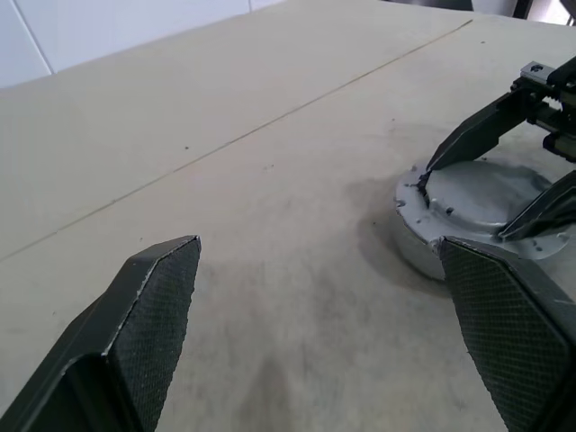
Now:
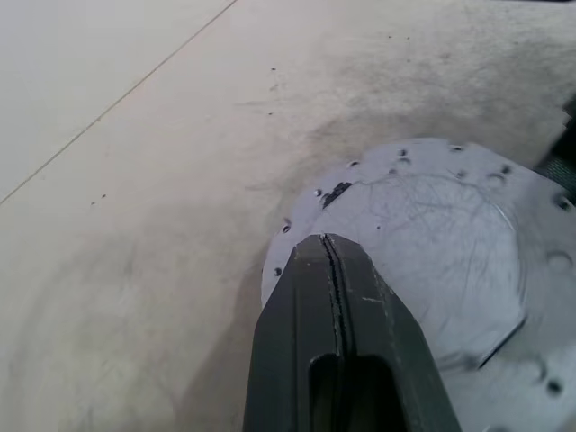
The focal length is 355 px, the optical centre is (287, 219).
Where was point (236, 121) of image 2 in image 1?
[364, 149]
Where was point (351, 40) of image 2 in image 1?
[454, 117]
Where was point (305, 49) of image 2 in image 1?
[419, 116]
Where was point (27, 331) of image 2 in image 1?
[221, 228]
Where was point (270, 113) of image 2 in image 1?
[388, 149]
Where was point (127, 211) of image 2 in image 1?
[286, 182]
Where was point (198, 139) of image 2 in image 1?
[337, 153]
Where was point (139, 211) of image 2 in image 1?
[295, 184]
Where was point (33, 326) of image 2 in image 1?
[225, 227]
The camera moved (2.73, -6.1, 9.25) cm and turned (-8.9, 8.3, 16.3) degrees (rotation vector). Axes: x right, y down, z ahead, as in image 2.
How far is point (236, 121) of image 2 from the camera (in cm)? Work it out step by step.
Same point in image 1: (364, 149)
Lens distortion: small
Corrected for the turn = (364, 149) rotated by (8.9, -8.3, -16.3) degrees = (283, 79)
Parallax in x = 283 - 236 = 47 px
Pixels from centre = 283 - 287 = -4 px
Depth = (focal length · move right - pixels from centre · move ahead) / parallax = (355 · 2.73 - (-4) · 9.25) / 47 = (969.15 - (-37)) / 47 = 1006.15 / 47 = 21.4 cm
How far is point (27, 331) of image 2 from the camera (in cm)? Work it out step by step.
Same point in image 1: (221, 228)
Lens distortion: small
Corrected for the turn = (221, 228) rotated by (8.9, -8.3, -16.3) degrees = (164, 199)
Parallax in x = 164 - 27 = 137 px
Pixels from centre = 164 - 287 = -123 px
Depth = (focal length · move right - pixels from centre · move ahead) / parallax = (355 · 2.73 - (-123) · 9.25) / 137 = (969.15 - (-1137.75)) / 137 = 2106.9 / 137 = 15.4 cm
